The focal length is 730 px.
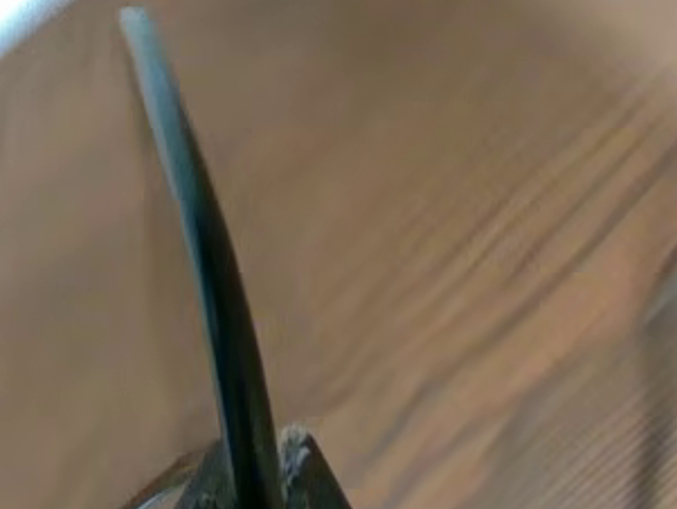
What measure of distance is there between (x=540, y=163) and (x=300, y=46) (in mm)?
139

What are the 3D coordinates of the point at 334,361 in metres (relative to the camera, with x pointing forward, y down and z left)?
(0.359, 0.052, 0.003)

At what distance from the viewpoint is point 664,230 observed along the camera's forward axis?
0.365 metres

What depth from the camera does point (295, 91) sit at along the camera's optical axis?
15.32 inches

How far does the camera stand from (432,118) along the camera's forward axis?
0.383 meters

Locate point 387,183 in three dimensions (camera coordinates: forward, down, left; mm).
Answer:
(376, -36, -24)

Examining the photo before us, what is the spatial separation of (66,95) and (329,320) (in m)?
0.195

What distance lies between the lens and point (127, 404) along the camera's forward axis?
14.09 inches

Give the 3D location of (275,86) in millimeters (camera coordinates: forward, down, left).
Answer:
(390, -90, 35)

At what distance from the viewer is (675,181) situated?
0.370 meters

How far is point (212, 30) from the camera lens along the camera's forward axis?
39.9cm

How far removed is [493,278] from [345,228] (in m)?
0.075

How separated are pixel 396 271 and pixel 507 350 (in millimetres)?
63

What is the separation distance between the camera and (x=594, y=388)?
35.2 cm

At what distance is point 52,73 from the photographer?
39.8 centimetres

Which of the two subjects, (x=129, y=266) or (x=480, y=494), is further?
(x=129, y=266)

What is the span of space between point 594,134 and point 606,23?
2.08 inches

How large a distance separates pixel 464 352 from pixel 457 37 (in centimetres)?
16.4

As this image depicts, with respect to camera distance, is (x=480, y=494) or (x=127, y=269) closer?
(x=480, y=494)

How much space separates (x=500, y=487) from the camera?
1.128 feet

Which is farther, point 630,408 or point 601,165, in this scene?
point 601,165
